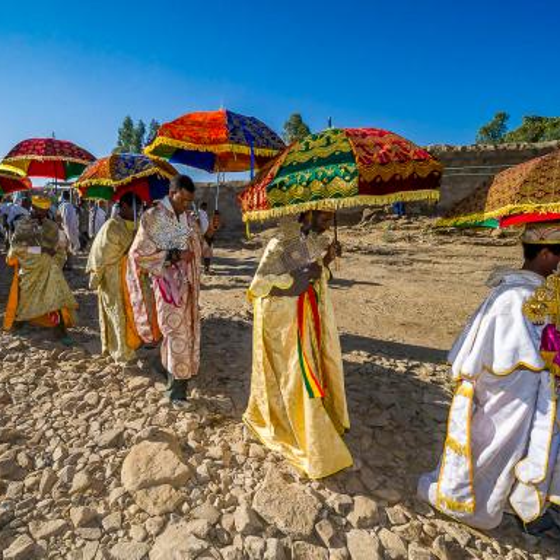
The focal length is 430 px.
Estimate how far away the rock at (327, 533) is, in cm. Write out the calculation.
Edges: (319, 520), (338, 547)
Actual size: about 18.8 cm
Size in pixels = sqrt((338 - 319)^2 + (547 - 520)^2) = 33 px
Depth = focal length * actual size / size in pixels = 430 * 18.8 / 33 = 245.0 cm
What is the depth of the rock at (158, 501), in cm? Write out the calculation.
Edges: (137, 505), (183, 493)
Actual size: about 30.3 cm
Size in pixels = sqrt((183 - 137)^2 + (505 - 493)^2) = 48 px
Depth = focal length * actual size / size in pixels = 430 * 30.3 / 48 = 271.4 cm
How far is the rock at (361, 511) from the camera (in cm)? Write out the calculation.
Edges: (347, 516), (379, 516)
Actual size: about 19.7 cm
Size in pixels = 379 - 347 = 32 px
Depth = focal length * actual size / size in pixels = 430 * 19.7 / 32 = 264.7 cm
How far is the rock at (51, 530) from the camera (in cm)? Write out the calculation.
Edges: (29, 531), (68, 525)
Actual size: about 22.7 cm
Size in pixels = sqrt((68 - 29)^2 + (531 - 525)^2) = 39 px
Depth = focal length * actual size / size in pixels = 430 * 22.7 / 39 = 250.3 cm
